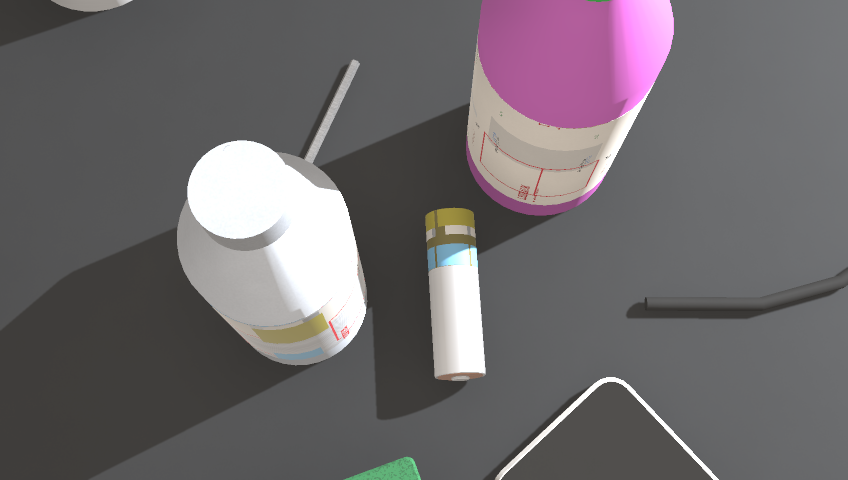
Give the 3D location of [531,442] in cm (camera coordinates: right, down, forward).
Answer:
(4.4, 8.3, 39.5)

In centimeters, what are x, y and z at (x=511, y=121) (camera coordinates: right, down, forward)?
(3.1, -4.2, 34.5)

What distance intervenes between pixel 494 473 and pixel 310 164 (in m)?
0.156

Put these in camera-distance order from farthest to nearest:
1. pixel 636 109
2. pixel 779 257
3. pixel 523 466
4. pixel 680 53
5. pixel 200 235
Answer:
pixel 680 53 > pixel 779 257 > pixel 523 466 > pixel 636 109 > pixel 200 235

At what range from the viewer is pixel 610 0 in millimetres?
286

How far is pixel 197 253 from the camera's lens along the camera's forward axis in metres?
0.306

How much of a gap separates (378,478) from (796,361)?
186 millimetres

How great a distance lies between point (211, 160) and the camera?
0.924ft

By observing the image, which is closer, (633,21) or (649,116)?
(633,21)

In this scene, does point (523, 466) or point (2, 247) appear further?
point (2, 247)

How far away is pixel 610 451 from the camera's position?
392 mm

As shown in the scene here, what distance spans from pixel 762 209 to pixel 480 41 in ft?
0.565

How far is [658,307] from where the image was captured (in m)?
0.412

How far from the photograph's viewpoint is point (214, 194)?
10.98 inches

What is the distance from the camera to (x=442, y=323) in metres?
0.396

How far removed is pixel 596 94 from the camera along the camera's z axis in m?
0.314

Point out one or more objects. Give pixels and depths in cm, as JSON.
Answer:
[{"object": "bottle", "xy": [273, 251], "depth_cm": 29.4}]

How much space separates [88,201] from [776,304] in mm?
303
